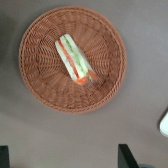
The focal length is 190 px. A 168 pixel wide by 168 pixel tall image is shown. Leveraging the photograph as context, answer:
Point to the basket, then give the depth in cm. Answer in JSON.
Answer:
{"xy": [42, 83], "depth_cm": 56.6}

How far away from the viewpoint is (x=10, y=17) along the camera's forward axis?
53.9 centimetres

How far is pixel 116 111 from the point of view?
599mm

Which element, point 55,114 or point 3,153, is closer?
point 3,153

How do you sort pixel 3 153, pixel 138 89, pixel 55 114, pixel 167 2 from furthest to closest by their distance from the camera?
pixel 55 114 > pixel 138 89 > pixel 167 2 > pixel 3 153

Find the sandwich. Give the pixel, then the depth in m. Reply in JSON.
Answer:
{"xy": [74, 59], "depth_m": 0.468}

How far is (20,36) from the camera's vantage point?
55.3 centimetres

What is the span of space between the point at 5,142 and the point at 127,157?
2.060 ft

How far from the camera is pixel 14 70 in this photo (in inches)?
22.93

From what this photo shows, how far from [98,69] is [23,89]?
0.248m

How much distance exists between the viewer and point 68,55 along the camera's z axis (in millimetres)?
481

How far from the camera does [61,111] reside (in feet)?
1.815

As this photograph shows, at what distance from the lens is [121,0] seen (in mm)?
509

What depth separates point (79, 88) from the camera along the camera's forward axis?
1.888 feet

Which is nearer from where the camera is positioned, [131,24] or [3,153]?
[3,153]

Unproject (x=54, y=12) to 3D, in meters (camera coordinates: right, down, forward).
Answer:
(-0.076, -0.183, 0.480)

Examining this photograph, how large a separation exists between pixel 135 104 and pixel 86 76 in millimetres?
227

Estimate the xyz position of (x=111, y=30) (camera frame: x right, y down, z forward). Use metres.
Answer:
(0.072, -0.141, 0.484)

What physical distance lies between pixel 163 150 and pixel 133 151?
4.13 inches
